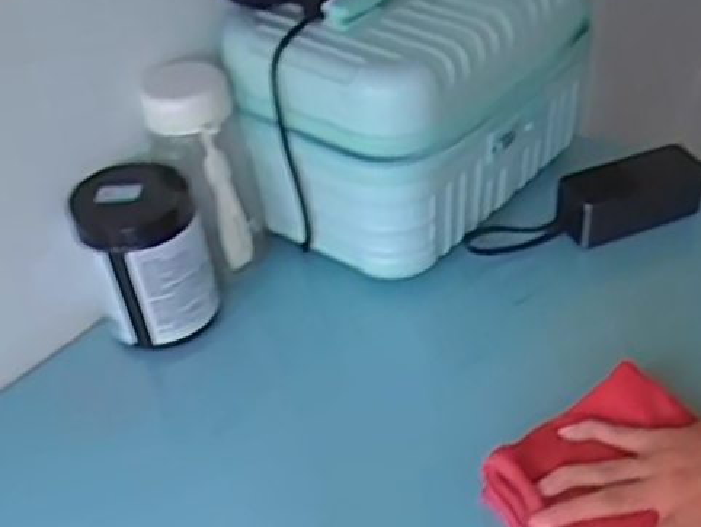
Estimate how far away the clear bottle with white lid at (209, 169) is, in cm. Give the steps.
Endpoints: (175, 60), (233, 271)
Physical span ≈ 17.9 cm
Span in pixels = √((233 − 175)² + (271 − 60)²) = 219 px
Focal length ≈ 880 px
Depth = focal length × physical span / span in pixels = 880 × 17.9 / 219 = 71.9 cm
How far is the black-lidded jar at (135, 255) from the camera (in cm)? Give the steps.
Endpoints: (116, 165), (181, 343)
Physical span ≈ 14.9 cm
Span in pixels = √((181 − 116)² + (343 − 165)²) = 189 px
Depth = focal length × physical span / span in pixels = 880 × 14.9 / 189 = 69.4 cm
